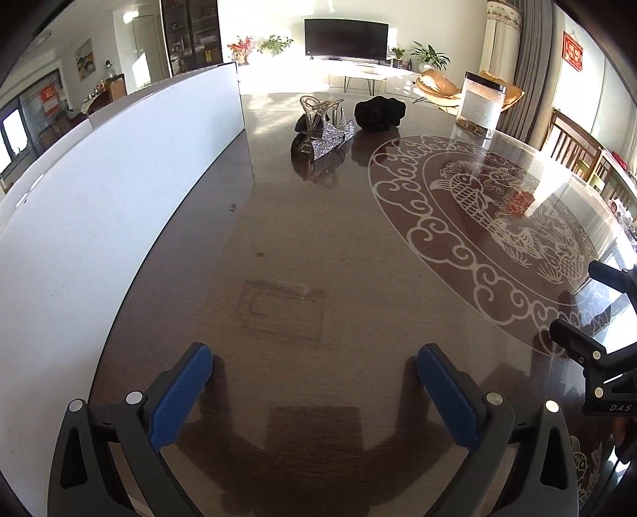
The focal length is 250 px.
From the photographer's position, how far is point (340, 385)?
10.8 centimetres

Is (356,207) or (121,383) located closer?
(121,383)

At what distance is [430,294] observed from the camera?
5.35 inches

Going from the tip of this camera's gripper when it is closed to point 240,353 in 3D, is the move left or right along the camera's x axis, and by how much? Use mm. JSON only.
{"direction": "left", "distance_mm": 37}

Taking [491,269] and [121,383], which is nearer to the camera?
[121,383]

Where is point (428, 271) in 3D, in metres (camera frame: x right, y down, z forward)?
(0.075, -0.003, 0.146)

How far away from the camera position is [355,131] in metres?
0.275

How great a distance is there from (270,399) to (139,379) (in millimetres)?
78

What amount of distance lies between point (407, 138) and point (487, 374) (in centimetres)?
29.4

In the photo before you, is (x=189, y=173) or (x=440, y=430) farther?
(x=189, y=173)

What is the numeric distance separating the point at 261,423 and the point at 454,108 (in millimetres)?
2078

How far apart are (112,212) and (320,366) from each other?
154 mm

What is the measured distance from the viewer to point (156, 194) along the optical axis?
15.3cm

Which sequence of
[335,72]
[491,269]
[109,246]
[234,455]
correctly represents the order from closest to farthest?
[234,455] → [109,246] → [491,269] → [335,72]

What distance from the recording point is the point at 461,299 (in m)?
0.133

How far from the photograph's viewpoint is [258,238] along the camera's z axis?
0.534 feet

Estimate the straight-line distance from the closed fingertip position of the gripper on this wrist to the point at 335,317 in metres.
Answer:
0.018

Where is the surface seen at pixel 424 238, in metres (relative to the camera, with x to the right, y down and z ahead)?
(0.081, -0.027, 0.163)

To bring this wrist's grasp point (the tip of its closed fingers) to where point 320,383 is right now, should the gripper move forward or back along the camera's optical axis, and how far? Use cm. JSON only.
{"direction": "back", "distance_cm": 2.2}

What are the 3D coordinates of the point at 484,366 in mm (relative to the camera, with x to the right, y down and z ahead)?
(98, 52, 108)

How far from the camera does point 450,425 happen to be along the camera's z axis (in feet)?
0.220

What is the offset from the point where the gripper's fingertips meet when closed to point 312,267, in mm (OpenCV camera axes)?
(0, -39, 18)

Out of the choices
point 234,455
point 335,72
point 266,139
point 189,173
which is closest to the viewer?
point 234,455

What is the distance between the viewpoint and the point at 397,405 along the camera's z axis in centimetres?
10.1

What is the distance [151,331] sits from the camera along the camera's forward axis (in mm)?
122

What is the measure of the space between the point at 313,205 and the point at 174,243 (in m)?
0.110

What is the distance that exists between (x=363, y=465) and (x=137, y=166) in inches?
8.63
